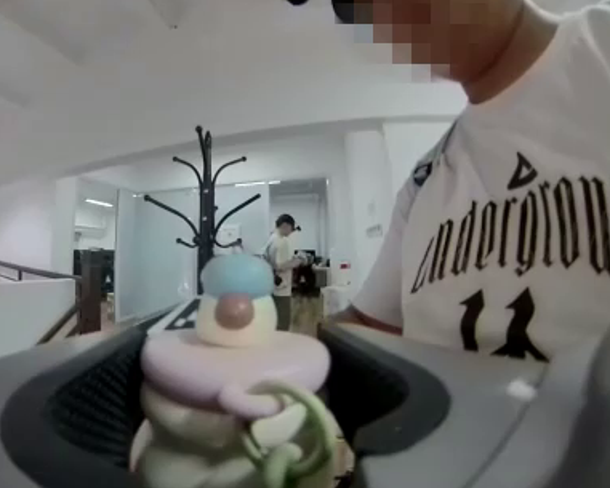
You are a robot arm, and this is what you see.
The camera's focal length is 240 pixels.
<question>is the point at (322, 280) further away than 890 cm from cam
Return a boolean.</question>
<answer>false</answer>
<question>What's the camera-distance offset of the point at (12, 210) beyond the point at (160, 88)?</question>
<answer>32 cm</answer>
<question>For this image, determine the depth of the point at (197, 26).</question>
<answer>161 cm</answer>
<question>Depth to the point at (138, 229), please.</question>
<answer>365 cm</answer>
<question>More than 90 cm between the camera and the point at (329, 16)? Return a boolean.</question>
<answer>true</answer>
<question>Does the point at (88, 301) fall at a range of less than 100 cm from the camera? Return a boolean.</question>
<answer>false</answer>
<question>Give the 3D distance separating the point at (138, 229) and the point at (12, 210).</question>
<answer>225 cm</answer>
